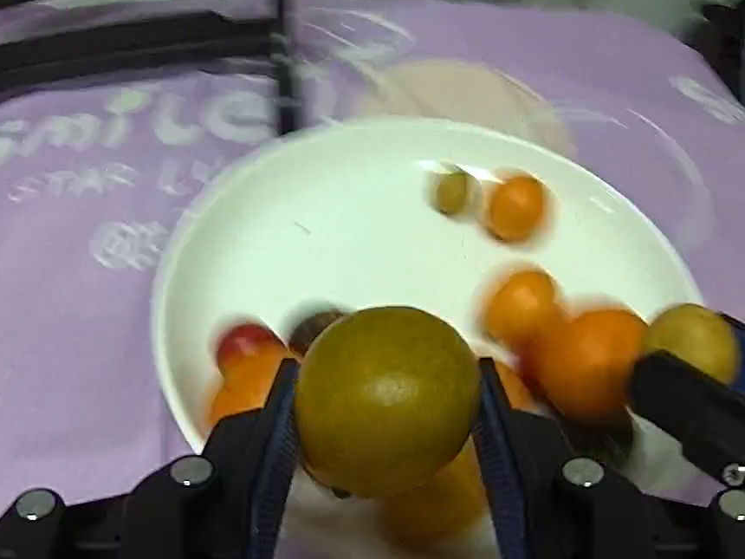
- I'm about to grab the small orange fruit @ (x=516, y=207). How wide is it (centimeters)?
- Edge to edge, the small orange fruit @ (x=516, y=207) spans 3.1 centimetres.
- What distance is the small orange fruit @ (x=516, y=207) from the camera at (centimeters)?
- The small orange fruit @ (x=516, y=207) has a depth from the camera of 27.1 centimetres.
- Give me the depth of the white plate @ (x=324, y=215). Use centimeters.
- The distance between the lens and the white plate @ (x=324, y=215) is 29.0 centimetres.
